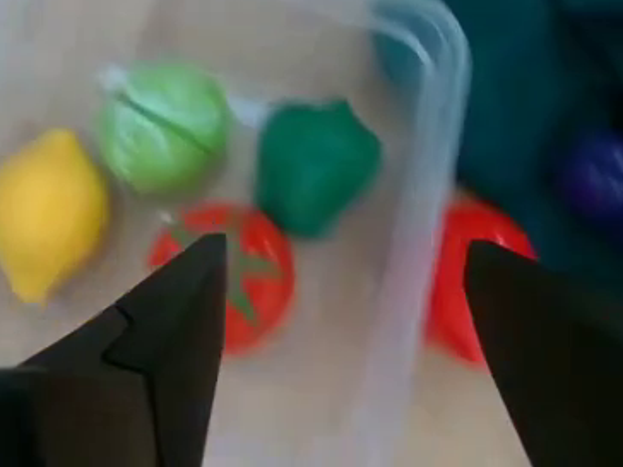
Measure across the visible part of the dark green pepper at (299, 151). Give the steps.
True size ≈ 4.6 cm
Endpoints: (267, 120), (352, 204)
Size in pixels = √((352 - 267)² + (204 - 120)²) = 120 px
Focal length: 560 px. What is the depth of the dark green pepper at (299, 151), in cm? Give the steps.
Distance = focal length × true size / size in pixels = 560 × 4.6 / 120 = 21.5 cm
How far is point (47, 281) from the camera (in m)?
0.204
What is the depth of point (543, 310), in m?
0.082
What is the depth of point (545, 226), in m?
0.229
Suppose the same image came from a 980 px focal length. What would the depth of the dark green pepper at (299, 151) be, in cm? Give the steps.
Distance = focal length × true size / size in pixels = 980 × 4.6 / 120 = 37.6 cm
